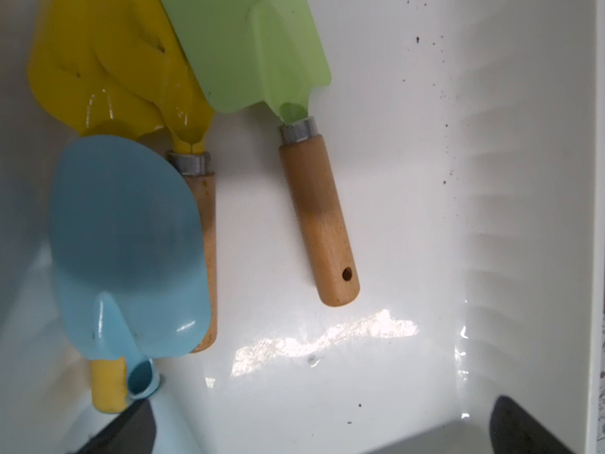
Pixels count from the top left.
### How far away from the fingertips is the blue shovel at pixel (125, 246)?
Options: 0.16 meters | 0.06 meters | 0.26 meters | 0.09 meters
0.09 meters

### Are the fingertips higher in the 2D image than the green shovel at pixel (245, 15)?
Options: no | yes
no

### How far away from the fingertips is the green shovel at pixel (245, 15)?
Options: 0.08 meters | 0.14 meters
0.14 meters

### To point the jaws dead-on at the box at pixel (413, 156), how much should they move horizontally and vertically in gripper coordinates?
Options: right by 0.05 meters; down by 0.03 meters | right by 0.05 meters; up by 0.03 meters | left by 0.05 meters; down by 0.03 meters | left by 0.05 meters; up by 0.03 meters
right by 0.05 meters; up by 0.03 meters

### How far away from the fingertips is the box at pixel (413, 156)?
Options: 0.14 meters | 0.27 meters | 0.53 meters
0.14 meters

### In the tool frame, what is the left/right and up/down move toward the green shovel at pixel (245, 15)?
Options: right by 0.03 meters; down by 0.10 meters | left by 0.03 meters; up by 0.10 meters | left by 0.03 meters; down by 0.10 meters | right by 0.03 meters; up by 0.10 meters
left by 0.03 meters; up by 0.10 meters

